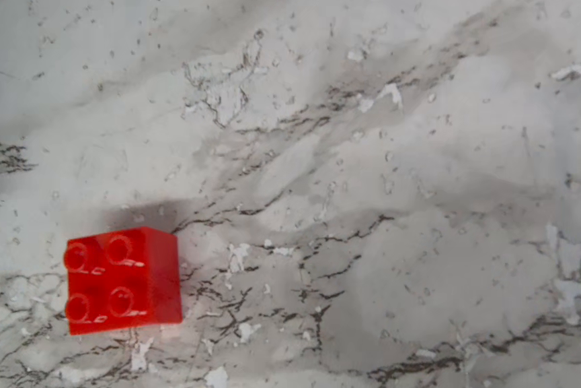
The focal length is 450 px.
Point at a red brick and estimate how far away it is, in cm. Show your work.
Location: (123, 281)
Edges: (116, 231), (127, 328)
Apparent span = √((127 − 116)² + (328 − 231)²) = 98 px
True span ≈ 3.1 cm
Depth = focal length × true span / apparent span = 450 × 3.1 / 98 = 14.2 cm
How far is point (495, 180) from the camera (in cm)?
15.5
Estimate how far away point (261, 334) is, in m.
0.16
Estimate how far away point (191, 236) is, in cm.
17.1
